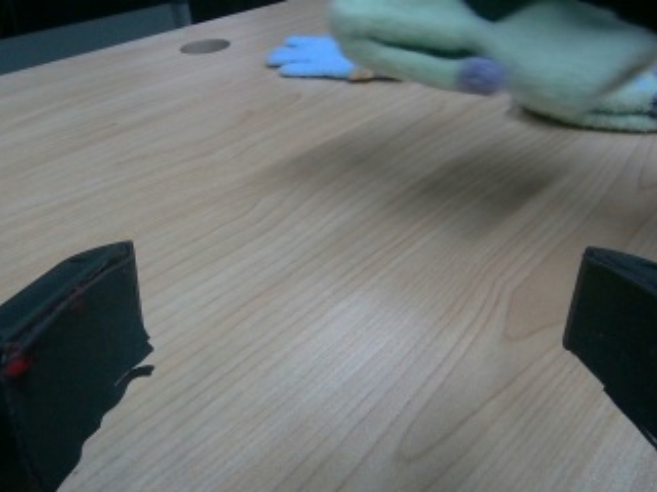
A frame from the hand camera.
Depth comparison of point (372, 89) and the held glove at pixel (493, 48): the farther is point (372, 89).
The distance from the camera to point (606, 376) comes out to 83 millimetres.
From where the picture was taken, point (85, 347) is about 70 millimetres away.
In this image, the depth of point (391, 66) is roughly 177 millimetres.
Along the depth axis, point (380, 193) lies beyond point (543, 87) by 69 millimetres.
From the lens, point (606, 449) is about 126 millimetres away.
Measured in 3D, the distance from the held glove at pixel (493, 48) to point (380, 193) is 85 millimetres.
